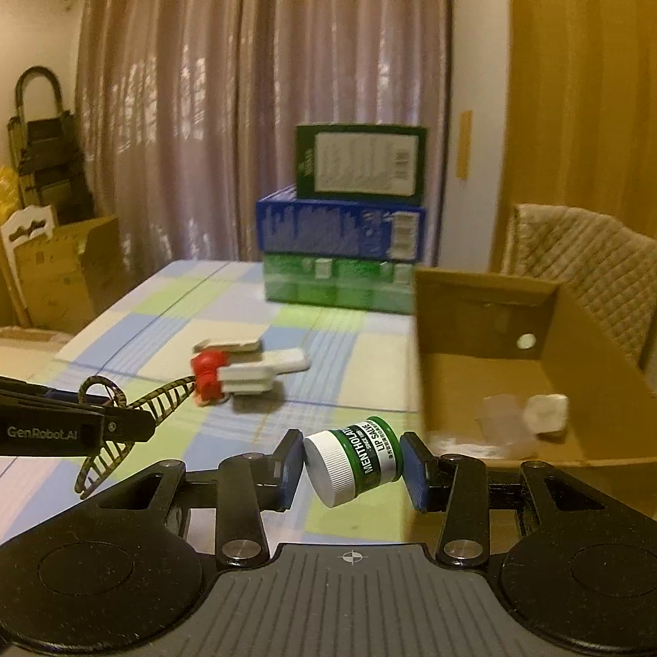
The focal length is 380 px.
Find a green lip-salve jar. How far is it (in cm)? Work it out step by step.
Location: (353, 463)
Edge pixels: (343, 428), (366, 492)
Size in the image = sqrt((366 - 343)^2 + (492 - 428)^2) = 68 px
Actual size: about 2.4 cm
Distance = focal length * actual size / size in the image = 380 * 2.4 / 68 = 13.4 cm
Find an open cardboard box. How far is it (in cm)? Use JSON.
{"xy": [606, 384], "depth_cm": 33.0}
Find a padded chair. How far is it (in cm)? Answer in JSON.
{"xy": [591, 263], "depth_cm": 68.8}
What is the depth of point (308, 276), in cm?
63.2
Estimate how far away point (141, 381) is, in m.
0.465
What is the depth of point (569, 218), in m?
0.664
